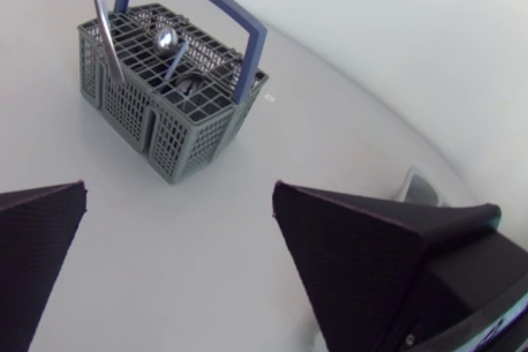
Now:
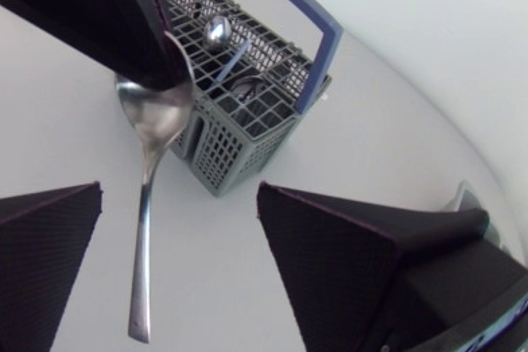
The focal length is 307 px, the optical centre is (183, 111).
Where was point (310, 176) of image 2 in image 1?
[258, 166]
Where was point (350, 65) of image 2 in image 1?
[298, 70]
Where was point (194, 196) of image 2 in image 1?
[152, 184]
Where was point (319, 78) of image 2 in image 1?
[250, 72]
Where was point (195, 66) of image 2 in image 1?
[147, 69]
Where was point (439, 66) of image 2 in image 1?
[386, 66]
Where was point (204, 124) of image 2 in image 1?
[155, 117]
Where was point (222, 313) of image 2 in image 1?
[184, 286]
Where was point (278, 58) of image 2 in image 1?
[219, 61]
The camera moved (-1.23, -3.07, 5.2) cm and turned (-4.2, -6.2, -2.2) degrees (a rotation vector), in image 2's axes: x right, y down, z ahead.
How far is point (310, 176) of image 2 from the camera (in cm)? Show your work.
Same point in image 1: (258, 166)
Lens distortion: too large to triangulate
Depth by eye ≈ 36.8 cm
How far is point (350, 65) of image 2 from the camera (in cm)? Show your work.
Same point in image 1: (298, 70)
Lens distortion: too large to triangulate
Depth by eye ≈ 54.6 cm
